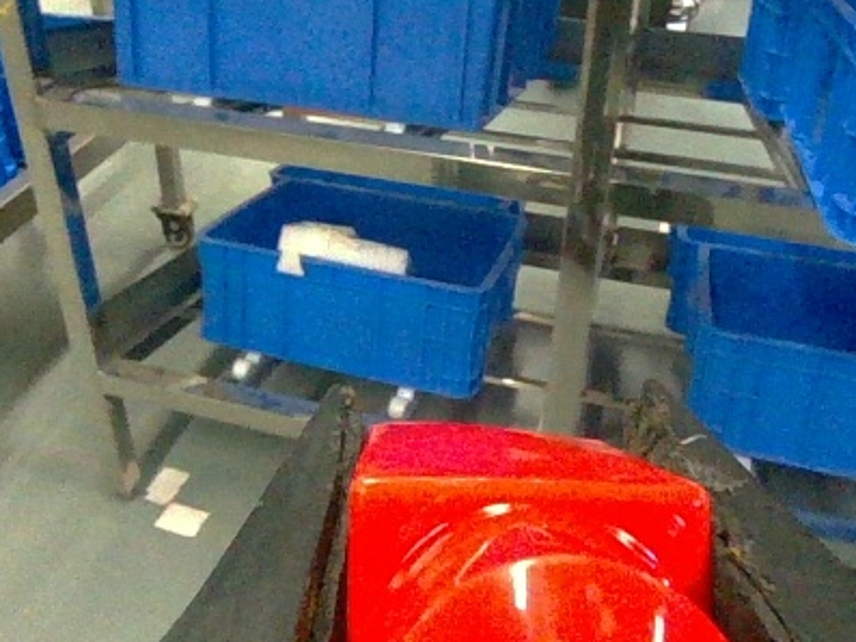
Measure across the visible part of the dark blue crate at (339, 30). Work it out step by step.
Real size ~ 45.0 cm
Edge pixels: (118, 13), (513, 44)
Size in the image = sqrt((513 - 118)**2 + (44 - 13)**2) = 396 px
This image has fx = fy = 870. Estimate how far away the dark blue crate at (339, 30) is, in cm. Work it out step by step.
Depth = focal length * real size / size in the image = 870 * 45.0 / 396 = 98.9 cm
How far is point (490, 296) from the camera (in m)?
1.145
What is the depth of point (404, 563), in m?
0.073
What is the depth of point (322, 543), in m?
0.073
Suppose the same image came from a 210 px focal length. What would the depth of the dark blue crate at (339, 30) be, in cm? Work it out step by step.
Depth = focal length * real size / size in the image = 210 * 45.0 / 396 = 23.9 cm
